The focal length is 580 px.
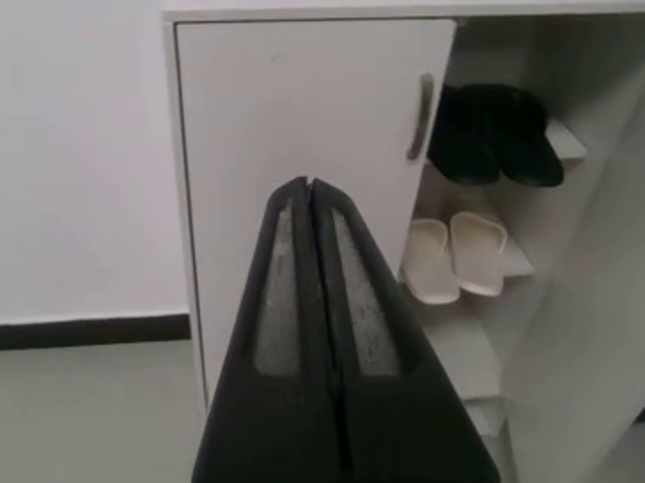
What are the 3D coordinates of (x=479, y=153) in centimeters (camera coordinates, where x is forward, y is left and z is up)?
(66.7, -17.2, 9.9)

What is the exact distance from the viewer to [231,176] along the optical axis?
539mm

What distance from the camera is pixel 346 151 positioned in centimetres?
54.9

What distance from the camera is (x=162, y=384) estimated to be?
99.6cm

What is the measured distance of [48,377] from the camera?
0.979m

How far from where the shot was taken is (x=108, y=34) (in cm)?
68.6

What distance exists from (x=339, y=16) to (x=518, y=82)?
469 mm

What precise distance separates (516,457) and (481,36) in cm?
61.8

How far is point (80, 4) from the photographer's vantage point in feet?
2.164

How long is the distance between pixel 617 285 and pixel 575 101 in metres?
0.222

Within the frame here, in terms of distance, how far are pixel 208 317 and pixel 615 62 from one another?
52.4 cm

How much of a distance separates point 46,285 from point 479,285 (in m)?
0.675

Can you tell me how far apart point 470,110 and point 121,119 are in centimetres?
45.0

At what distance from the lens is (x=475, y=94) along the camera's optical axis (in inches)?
29.11

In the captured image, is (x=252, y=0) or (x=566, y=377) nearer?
(x=252, y=0)

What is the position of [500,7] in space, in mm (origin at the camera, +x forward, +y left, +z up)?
(484, -143, 190)

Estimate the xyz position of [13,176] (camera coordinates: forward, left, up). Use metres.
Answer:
(0.787, 0.441, 0.093)

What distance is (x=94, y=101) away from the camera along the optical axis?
0.738 metres

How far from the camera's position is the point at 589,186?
2.316 ft

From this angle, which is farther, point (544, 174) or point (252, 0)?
point (544, 174)

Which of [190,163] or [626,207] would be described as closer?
[190,163]

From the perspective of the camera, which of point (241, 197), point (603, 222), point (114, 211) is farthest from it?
point (114, 211)

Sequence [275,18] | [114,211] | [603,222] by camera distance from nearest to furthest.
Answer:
[275,18] → [603,222] → [114,211]
